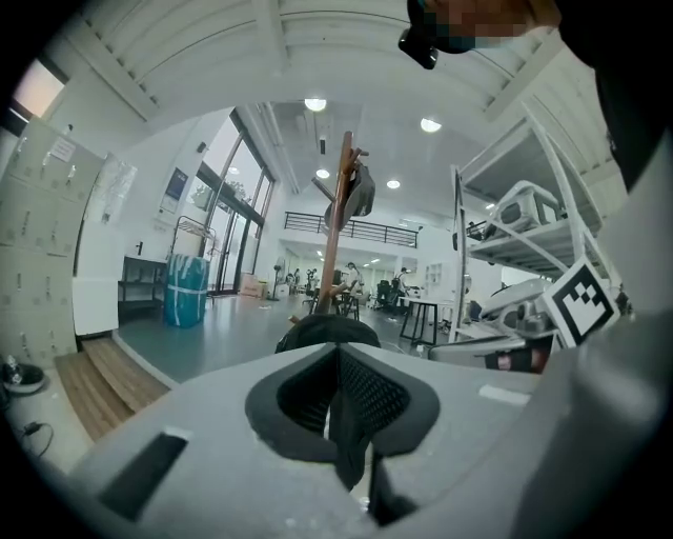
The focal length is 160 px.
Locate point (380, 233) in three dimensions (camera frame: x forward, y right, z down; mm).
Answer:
(6183, 1756, -1343)

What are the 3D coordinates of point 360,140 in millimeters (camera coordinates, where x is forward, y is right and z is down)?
(4151, 738, -3912)

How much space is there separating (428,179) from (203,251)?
23.821 ft

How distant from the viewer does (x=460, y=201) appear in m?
0.76

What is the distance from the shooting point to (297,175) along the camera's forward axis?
19.014ft

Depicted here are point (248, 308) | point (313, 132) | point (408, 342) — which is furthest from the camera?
point (313, 132)

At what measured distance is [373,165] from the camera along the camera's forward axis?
5.04 metres

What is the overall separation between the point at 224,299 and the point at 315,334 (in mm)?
4138

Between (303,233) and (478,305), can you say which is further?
(303,233)

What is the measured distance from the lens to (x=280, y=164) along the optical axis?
16.154ft

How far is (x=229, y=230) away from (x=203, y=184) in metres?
1.46

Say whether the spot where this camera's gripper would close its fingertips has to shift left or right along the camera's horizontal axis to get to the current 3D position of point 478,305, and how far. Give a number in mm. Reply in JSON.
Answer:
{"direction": "right", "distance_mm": 3587}

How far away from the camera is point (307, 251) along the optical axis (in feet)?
21.61

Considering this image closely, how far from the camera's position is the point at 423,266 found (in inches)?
217.23

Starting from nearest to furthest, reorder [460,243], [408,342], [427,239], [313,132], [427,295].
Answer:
[460,243] < [408,342] < [313,132] < [427,295] < [427,239]

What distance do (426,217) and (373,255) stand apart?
3137mm

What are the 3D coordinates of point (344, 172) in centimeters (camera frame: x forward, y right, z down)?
(46.2, 2.6, -30.0)

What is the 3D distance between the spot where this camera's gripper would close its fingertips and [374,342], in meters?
0.32

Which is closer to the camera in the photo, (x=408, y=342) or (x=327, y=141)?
(x=408, y=342)

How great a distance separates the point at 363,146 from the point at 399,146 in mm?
1132

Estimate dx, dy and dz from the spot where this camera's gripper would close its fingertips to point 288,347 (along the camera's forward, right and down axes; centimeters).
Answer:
(16.6, -9.9, 10.1)

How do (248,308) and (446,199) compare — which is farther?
(446,199)

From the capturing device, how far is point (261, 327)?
7.476 ft

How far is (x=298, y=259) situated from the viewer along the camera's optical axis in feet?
21.44

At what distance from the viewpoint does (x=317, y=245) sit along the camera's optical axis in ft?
21.16

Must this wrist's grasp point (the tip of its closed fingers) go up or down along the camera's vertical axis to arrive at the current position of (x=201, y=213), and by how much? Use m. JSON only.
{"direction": "up", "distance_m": 1.144}

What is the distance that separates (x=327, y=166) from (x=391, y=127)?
261.7 centimetres
